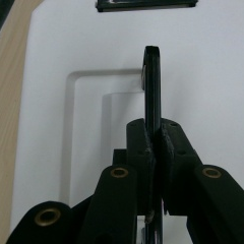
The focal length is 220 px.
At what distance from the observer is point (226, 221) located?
0.169 ft

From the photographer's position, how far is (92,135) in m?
0.138

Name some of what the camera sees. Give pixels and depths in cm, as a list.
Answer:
- handle (151, 92): 10.0 cm

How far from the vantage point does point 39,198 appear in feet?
0.413

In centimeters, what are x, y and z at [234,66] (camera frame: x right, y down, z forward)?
(6.6, -3.3, 12.6)

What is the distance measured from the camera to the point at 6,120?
1.296 ft

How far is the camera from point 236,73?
125mm

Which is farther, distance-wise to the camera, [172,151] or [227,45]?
[227,45]

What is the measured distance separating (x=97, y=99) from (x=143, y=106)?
0.031m

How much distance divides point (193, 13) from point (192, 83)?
0.047 m

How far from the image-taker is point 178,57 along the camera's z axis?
13.5cm

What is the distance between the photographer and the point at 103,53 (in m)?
0.144

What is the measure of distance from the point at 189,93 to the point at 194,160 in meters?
0.064

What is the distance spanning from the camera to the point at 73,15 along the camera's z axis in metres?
0.155

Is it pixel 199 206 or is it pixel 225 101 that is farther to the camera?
pixel 225 101

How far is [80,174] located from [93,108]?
4.2cm

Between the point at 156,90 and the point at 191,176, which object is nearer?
the point at 191,176

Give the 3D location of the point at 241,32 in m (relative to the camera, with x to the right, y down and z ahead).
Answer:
(0.072, -0.054, 0.129)
